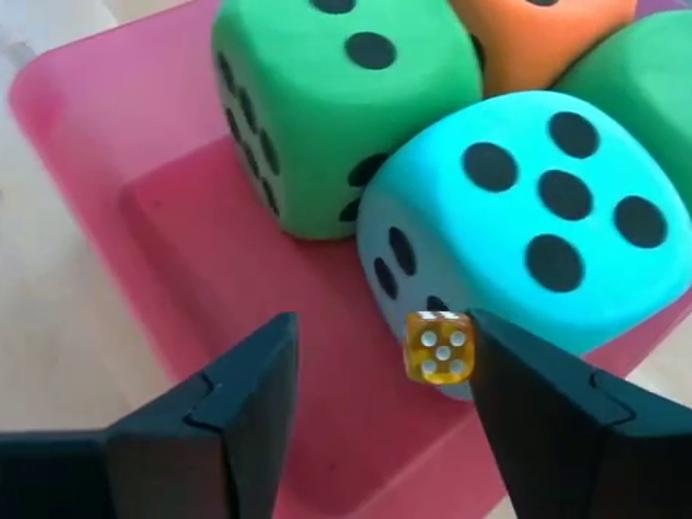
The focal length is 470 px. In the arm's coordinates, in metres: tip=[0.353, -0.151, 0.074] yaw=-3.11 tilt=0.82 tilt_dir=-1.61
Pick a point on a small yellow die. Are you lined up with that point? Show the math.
Small yellow die: at (440, 348)
Going straight down, the gripper lands at: (391, 337)
Gap right in the picture ~ 0.009 m
Gap up in the picture ~ -0.004 m
Picture right, in the arm's axes = (cos(yaw), sin(yaw)) = (cos(-3.11), sin(-3.11)) = (-1.000, -0.032)
Picture up, in the arm's axes = (-sin(yaw), cos(yaw)) = (0.032, -1.000)
Move = gap right * picture right + gap up * picture up = 0.009 * (-1.000, -0.032) + (-0.004) * (0.032, -1.000) = (-0.009, 0.004) m
Goal = tip + move = (0.353, -0.151) + (-0.009, 0.004) = (0.344, -0.147) m
Length of the move = sqrt((-0.009)**2 + 0.004**2) = 0.010 m
Lined up (within 0.02 m)? 0.010 < 0.02, so yes
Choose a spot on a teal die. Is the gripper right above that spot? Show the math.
Teal die: at (538, 202)
Going straight down, the gripper lands at: (391, 337)
Gap right in the picture ~ 0.044 m
Gap up in the picture ~ 0.041 m
Picture right, in the arm's axes = (cos(yaw), sin(yaw)) = (cos(-3.11), sin(-3.11)) = (-1.000, -0.032)
Picture up, in the arm's axes = (-sin(yaw), cos(yaw)) = (0.032, -1.000)
Move = gap right * picture right + gap up * picture up = 0.044 * (-1.000, -0.032) + 0.041 * (0.032, -1.000) = (-0.043, -0.042) m
Goal = tip + move = (0.353, -0.151) + (-0.043, -0.042) = (0.310, -0.193) m
Length of the move = sqrt((-0.043)**2 + (-0.042)**2) = 0.060 m
Lined up (within 0.02 m)? 0.060 >= 0.02, so no
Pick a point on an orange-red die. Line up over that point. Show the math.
Orange-red die: at (538, 35)
Going straight down, the gripper lands at: (391, 337)
Gap right in the picture ~ 0.059 m
Gap up in the picture ~ 0.113 m
Picture right, in the arm's axes = (cos(yaw), sin(yaw)) = (cos(-3.11), sin(-3.11)) = (-1.000, -0.032)
Picture up, in the arm's axes = (-sin(yaw), cos(yaw)) = (0.032, -1.000)
Move = gap right * picture right + gap up * picture up = 0.059 * (-1.000, -0.032) + 0.113 * (0.032, -1.000) = (-0.055, -0.115) m
Goal = tip + move = (0.353, -0.151) + (-0.055, -0.115) = (0.298, -0.266) m
Length of the move = sqrt((-0.055)**2 + (-0.115)**2) = 0.127 m
Already lined up (within 0.02 m)? 0.127 >= 0.02, so no
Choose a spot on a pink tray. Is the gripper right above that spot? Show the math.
Pink tray: at (62, 100)
Going straight down, the gripper lands at: (391, 337)
Gap right in the picture ~ -0.105 m
Gap up in the picture ~ 0.085 m
Picture right, in the arm's axes = (cos(yaw), sin(yaw)) = (cos(-3.11), sin(-3.11)) = (-1.000, -0.032)
Picture up, in the arm's axes = (-sin(yaw), cos(yaw)) = (0.032, -1.000)
Move = gap right * picture right + gap up * picture up = -0.105 * (-1.000, -0.032) + 0.085 * (0.032, -1.000) = (0.108, -0.082) m
Goal = tip + move = (0.353, -0.151) + (0.108, -0.082) = (0.461, -0.233) m
Length of the move = sqrt(0.108**2 + (-0.082)**2) = 0.136 m
Lined up (within 0.02 m)? 0.136 >= 0.02, so no
